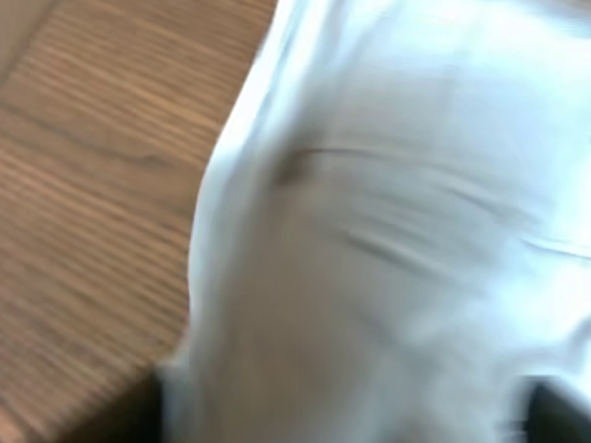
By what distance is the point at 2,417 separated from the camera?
0.22m

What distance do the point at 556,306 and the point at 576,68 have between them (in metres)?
0.10

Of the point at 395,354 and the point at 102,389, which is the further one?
the point at 102,389

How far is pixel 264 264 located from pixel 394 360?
0.06 metres

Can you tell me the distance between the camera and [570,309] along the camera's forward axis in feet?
0.58

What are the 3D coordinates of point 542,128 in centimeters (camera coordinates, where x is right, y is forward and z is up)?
(9.5, 19.8, 3.6)

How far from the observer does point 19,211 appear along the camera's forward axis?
245 millimetres

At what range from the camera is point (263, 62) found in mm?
234

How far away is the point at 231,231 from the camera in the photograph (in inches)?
8.65

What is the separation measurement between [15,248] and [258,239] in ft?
0.35

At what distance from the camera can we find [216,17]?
247 mm

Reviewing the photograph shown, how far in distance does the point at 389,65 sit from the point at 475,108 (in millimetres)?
42

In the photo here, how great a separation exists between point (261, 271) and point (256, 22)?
0.11 metres

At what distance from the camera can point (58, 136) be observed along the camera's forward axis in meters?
0.25

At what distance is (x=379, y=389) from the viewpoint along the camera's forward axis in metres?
0.18

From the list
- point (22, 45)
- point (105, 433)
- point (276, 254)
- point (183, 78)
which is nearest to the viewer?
point (105, 433)

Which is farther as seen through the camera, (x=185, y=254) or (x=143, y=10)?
(x=143, y=10)

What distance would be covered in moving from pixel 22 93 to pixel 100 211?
0.246 feet

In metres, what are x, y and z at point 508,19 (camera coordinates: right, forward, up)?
(0.092, 0.222, 0.088)

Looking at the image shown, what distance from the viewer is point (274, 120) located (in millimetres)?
227

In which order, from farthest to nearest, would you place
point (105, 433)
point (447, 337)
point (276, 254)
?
point (276, 254) > point (447, 337) > point (105, 433)

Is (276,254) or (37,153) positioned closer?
(276,254)

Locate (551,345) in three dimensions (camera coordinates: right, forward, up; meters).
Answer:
(0.086, 0.174, -0.042)
